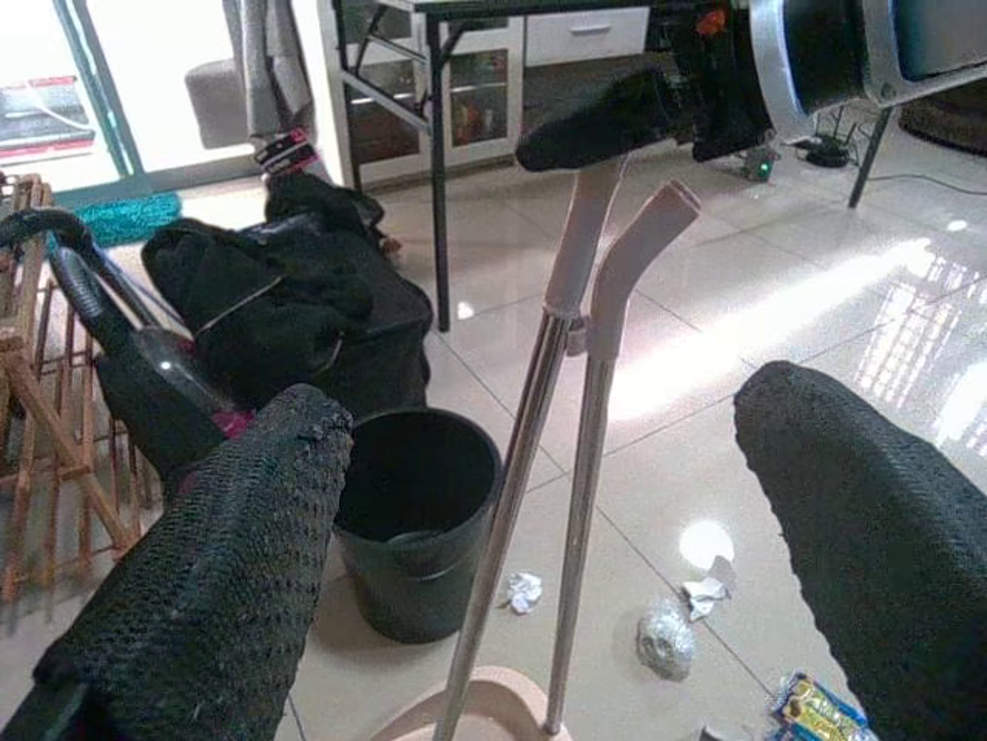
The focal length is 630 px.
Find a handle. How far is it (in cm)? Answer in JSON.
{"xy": [670, 212], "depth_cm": 32.1}
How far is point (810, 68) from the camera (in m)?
0.239
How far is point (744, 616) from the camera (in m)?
0.935
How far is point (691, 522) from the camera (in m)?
1.068
